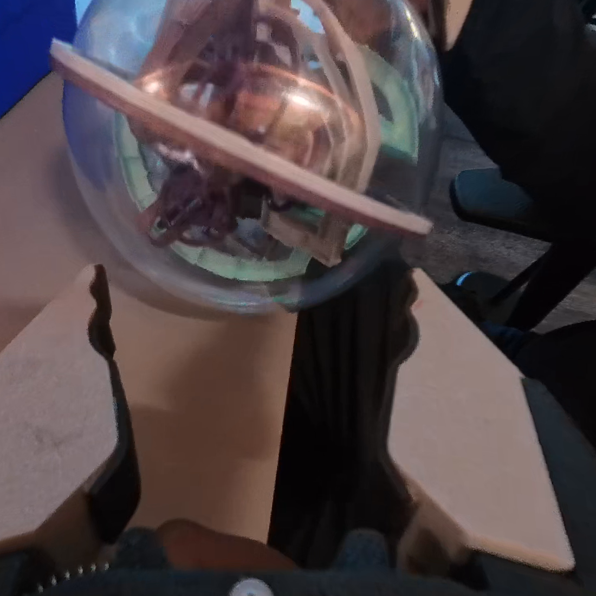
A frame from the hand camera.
When you look at this photo, can you tell me which of the two, pixel [204, 234] or pixel [445, 338], is positioned farther away from the camera that took it?
Answer:
Pixel [204, 234]
Tell me how far into the scene pixel [459, 270] sits, measured from the camera. (Unit: cm)
Answer:
139.5 cm
How far is pixel [366, 376] from me, looking through this camera? (Unit: cm)
Answer:
42.6 cm
What depth does the camera see pixel [156, 251] at? (Unit: cm)
Answer:
13.6 cm
What's the z-distance of pixel [270, 40] from the camera? (Unit: cm)
Answer:
11.9 cm
Depth reading at pixel [377, 208]? (Unit: cm)
Answer:
12.0 cm
